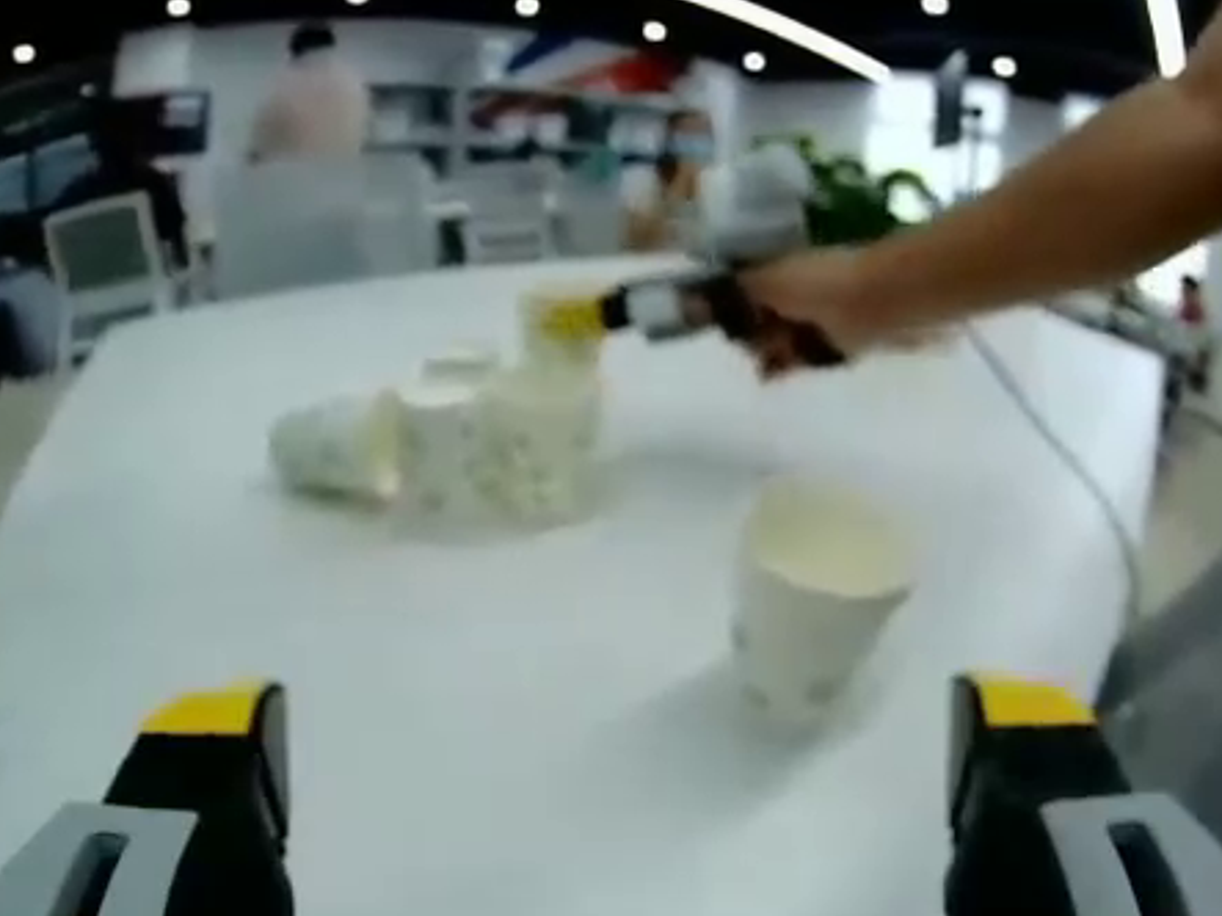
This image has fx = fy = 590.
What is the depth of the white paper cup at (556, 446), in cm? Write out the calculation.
Physical span ~ 6.1 cm
Edge pixels: (492, 446), (594, 446)
Apparent span = 594 - 492 = 102 px
Depth = focal length * physical span / apparent span = 590 * 6.1 / 102 = 35.3 cm
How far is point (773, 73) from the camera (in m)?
5.445
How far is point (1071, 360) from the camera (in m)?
0.944
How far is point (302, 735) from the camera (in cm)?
20.4
